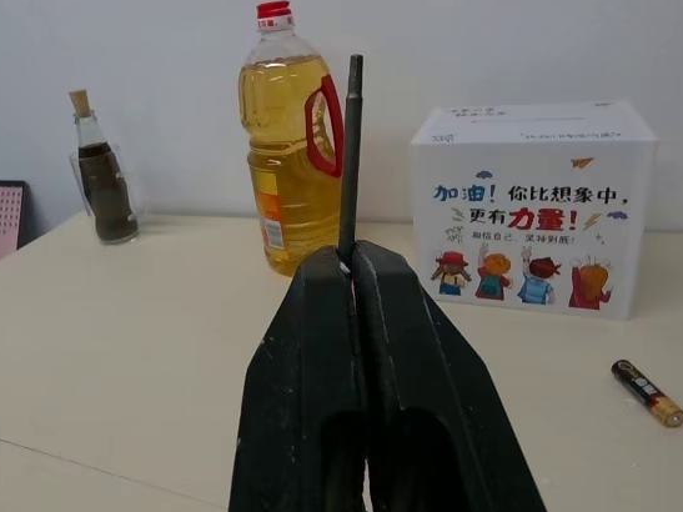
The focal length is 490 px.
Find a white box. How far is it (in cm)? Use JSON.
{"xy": [530, 191], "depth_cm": 37.4}
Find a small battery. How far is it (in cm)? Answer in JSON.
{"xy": [632, 379], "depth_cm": 32.0}
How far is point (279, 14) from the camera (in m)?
0.442
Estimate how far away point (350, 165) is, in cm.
10.8
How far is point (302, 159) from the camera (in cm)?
47.9
